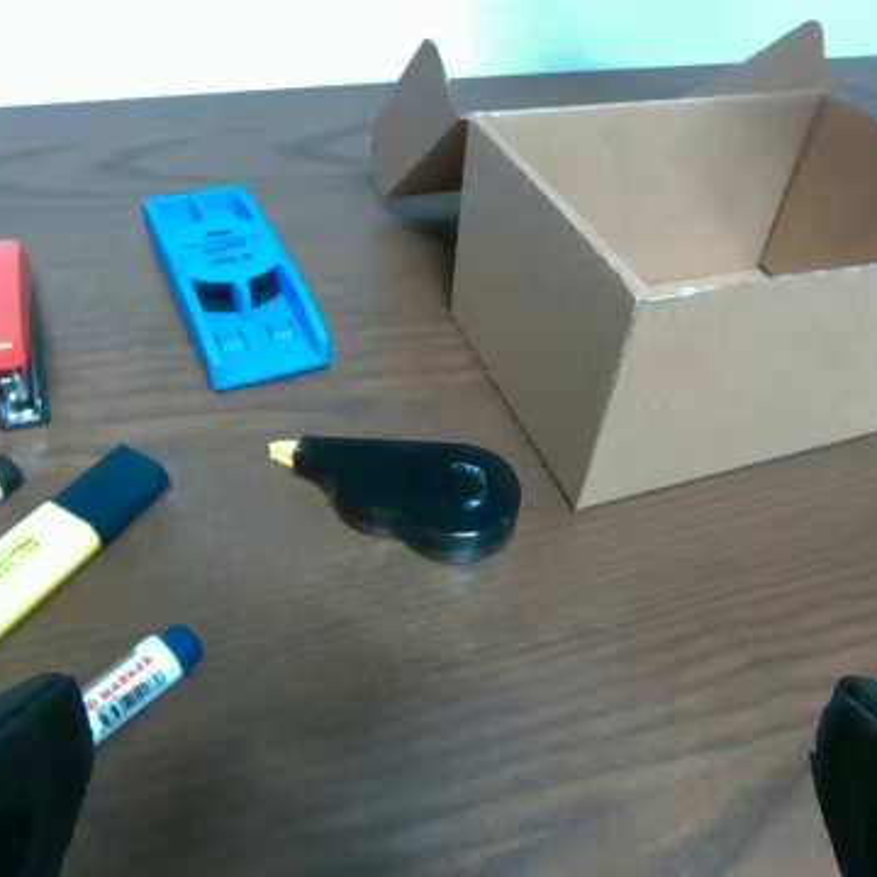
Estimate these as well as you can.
Using camera axes x right, y down, z forward, what displacement in mm would take the gripper's fingertips to the blue package?
(-91, -100, 253)
